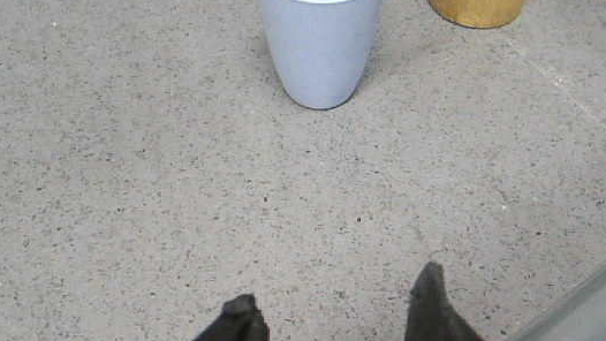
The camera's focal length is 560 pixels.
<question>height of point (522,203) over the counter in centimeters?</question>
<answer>Roughly 0.0 centimetres.</answer>
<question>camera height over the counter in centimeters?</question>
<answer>Roughly 31.5 centimetres.</answer>
